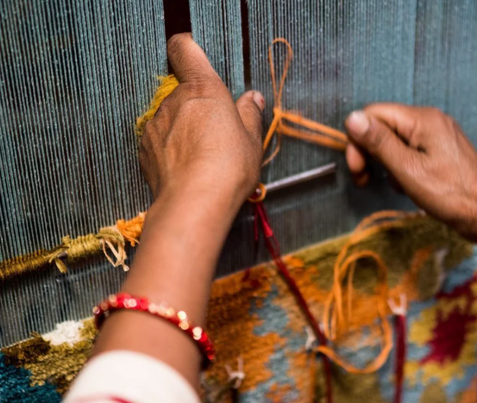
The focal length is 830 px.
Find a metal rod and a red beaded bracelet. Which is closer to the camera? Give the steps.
Metal rod: at (301, 177), depth: about 65.4 cm
Red beaded bracelet: at (158, 312), depth: about 46.9 cm
Depths: 46.9 < 65.4
Answer: red beaded bracelet
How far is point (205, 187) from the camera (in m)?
0.495
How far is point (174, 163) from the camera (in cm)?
51.5
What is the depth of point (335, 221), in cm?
69.5
